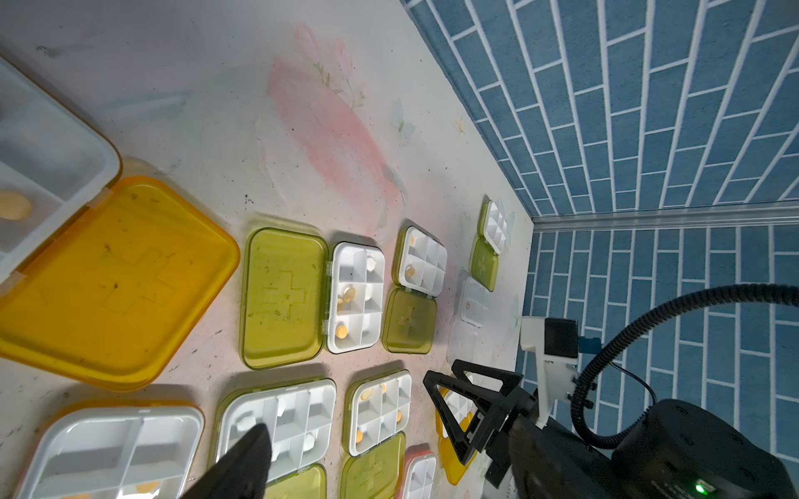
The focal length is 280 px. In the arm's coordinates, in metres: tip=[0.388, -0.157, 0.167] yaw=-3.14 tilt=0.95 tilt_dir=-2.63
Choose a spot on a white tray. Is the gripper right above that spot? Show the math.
White tray: pixel (295, 409)
Going straight down, the gripper lands at: (218, 337)
Offset right in the picture ~ 0.050 m
Offset up in the picture ~ -0.066 m
Picture right, in the arm's axes = (cos(yaw), sin(yaw)) = (cos(-3.14), sin(-3.14)) = (-1.000, -0.002)
Picture up, in the arm's axes = (-sin(yaw), cos(yaw)) = (0.002, -1.000)
Move = offset right * picture right + offset up * picture up = 0.050 * (-1.000, -0.002) + (-0.066) * (0.002, -1.000) = (-0.050, 0.066) m
Goal = tip + move = (0.388, -0.157) + (-0.050, 0.066) = (0.338, -0.091) m
Distance to move = sqrt((-0.050)**2 + 0.066**2) = 0.083 m
Lined up (within 0.02 m)? 0.083 >= 0.02, so no
